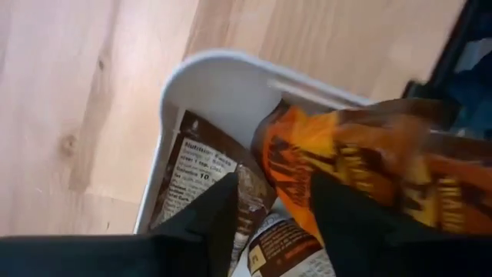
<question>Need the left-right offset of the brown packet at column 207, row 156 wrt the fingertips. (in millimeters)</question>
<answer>Left by 39 millimeters.</answer>
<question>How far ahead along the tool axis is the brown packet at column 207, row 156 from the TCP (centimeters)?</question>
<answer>Approx. 6 centimeters.</answer>
